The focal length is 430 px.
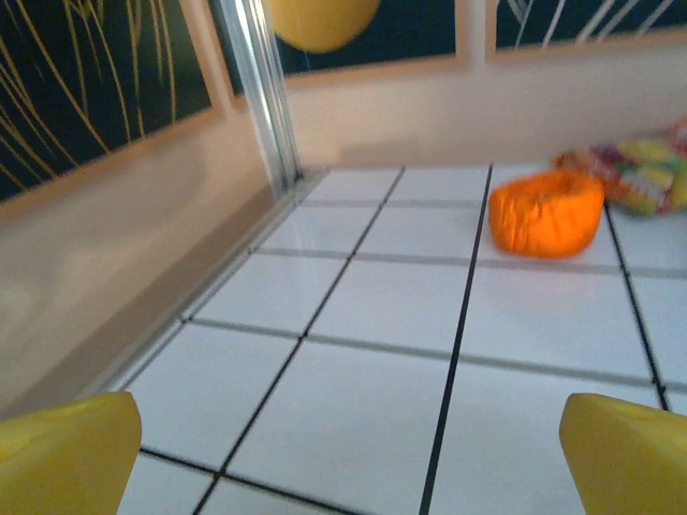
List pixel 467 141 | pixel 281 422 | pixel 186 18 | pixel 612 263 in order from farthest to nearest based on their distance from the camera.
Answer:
pixel 467 141 > pixel 186 18 > pixel 612 263 > pixel 281 422

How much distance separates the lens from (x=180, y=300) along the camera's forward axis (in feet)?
1.135

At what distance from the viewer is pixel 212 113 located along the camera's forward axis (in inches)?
18.52

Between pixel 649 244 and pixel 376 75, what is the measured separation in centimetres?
33.9

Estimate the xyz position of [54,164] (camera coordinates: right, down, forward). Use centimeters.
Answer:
(-21.4, -7.1, 31.3)

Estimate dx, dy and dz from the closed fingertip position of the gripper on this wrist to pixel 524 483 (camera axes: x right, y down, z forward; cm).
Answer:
(7.7, 6.2, 8.7)

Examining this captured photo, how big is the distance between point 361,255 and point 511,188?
12.9cm

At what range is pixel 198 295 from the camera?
13.75 inches

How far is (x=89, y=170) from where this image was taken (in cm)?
33.8

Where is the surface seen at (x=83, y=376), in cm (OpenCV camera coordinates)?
(-20.2, 9.1, 32.8)

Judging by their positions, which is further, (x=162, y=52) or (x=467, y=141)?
(x=467, y=141)

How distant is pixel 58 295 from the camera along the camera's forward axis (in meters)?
0.316

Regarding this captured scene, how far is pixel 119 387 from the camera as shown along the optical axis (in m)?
0.271

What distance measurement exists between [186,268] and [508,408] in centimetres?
33.6

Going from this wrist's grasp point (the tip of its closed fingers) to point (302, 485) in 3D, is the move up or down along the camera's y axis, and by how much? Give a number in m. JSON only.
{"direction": "down", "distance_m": 0.071}

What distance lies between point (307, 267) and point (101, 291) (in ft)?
0.558

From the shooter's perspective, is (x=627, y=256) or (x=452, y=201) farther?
(x=452, y=201)

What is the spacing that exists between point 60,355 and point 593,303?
1.232 feet

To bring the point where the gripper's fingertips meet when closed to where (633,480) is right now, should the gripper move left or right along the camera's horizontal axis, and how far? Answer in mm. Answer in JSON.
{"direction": "right", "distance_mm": 48}

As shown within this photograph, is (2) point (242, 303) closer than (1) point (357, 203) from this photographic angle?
Yes

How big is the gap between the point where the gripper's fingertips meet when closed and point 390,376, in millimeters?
155

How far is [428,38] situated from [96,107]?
13.43 inches

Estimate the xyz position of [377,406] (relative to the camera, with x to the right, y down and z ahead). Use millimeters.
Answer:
(19, 78, 227)

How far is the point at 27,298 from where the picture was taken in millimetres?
297

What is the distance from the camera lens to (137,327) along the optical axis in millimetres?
379

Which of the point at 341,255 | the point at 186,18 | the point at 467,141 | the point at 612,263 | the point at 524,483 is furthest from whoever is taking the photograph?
the point at 467,141

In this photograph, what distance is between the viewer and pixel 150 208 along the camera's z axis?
15.48 inches
